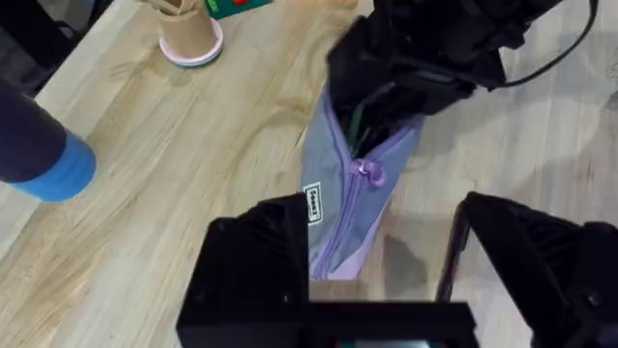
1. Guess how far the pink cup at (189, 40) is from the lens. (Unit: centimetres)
About 41.5 cm from the camera.
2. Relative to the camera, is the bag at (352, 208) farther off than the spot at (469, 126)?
no
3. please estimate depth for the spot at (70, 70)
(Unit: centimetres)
I'd estimate 44.2 cm.
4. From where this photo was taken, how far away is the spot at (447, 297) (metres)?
0.353 m, roughly.
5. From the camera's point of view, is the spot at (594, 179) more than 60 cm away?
no
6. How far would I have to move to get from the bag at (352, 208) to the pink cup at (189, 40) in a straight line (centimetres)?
Straight line: 28.3 cm.
